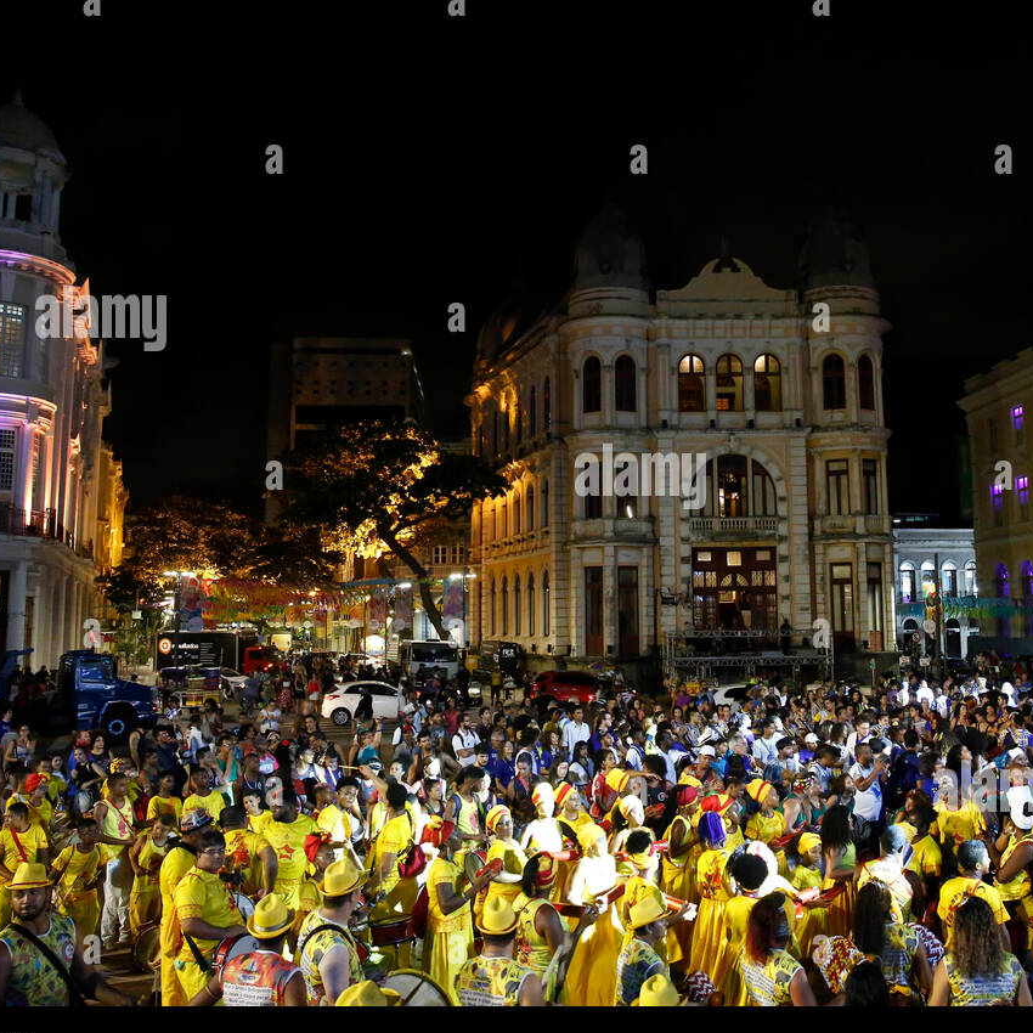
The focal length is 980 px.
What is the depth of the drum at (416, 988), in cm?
441.0
